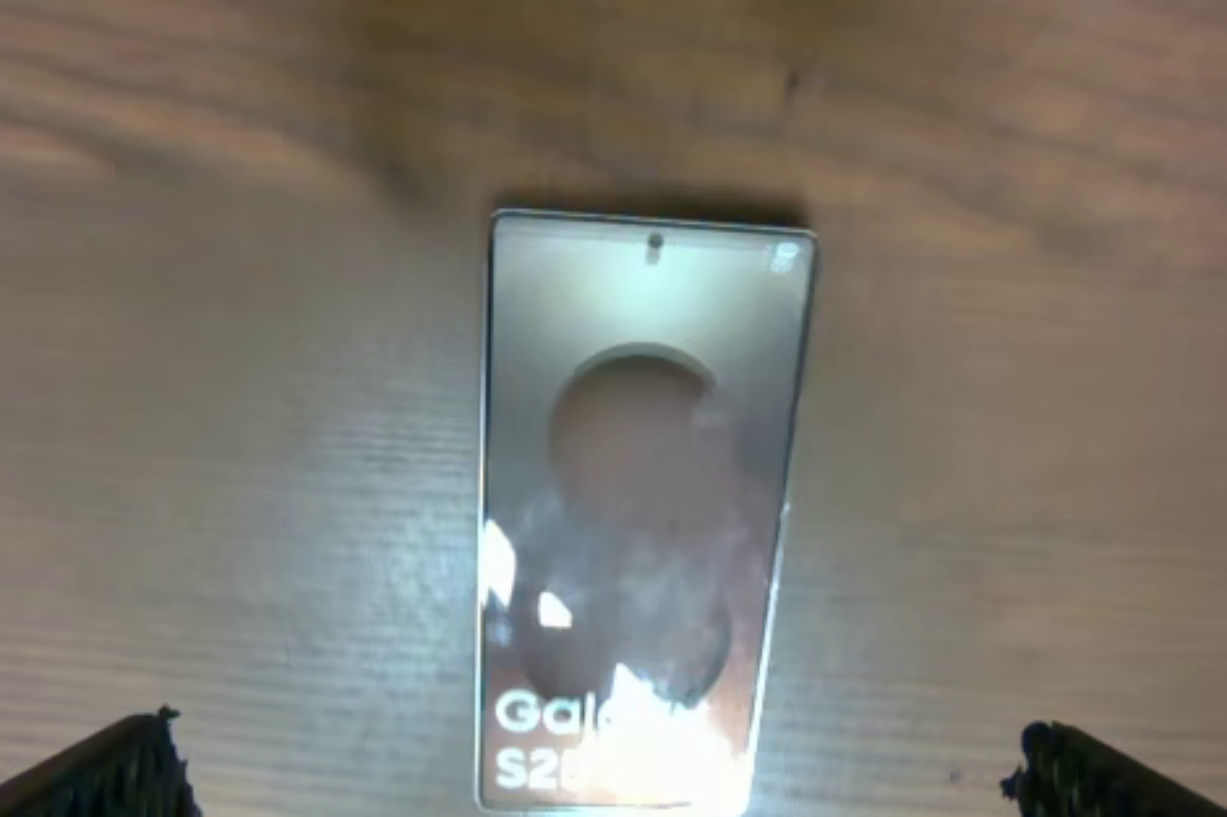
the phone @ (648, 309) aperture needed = 79 millimetres
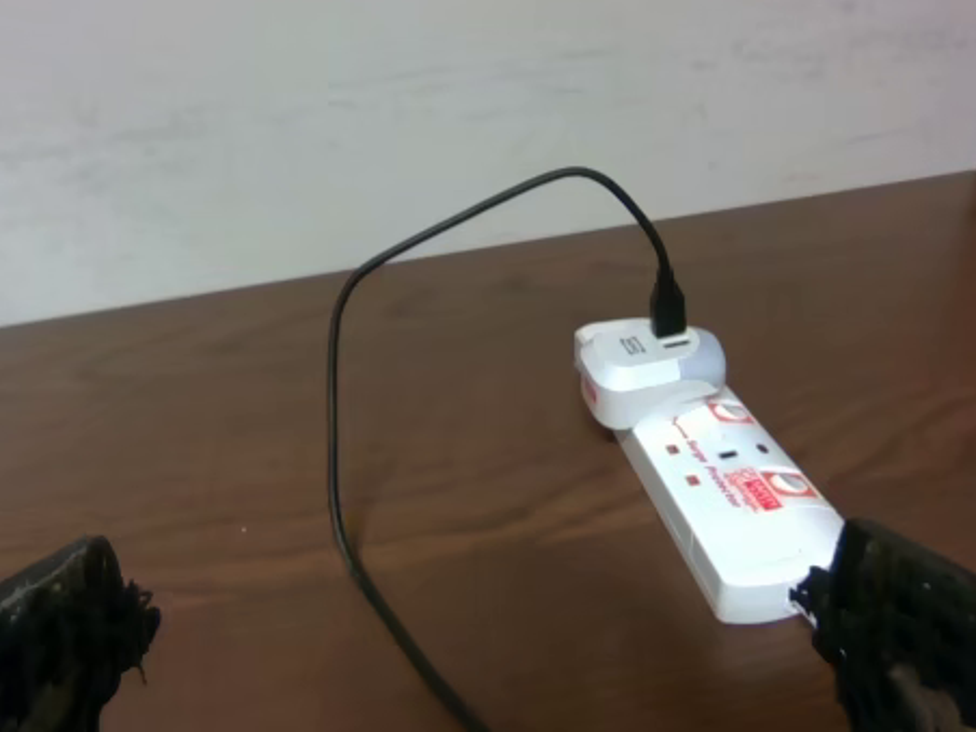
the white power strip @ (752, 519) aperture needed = 63 millimetres
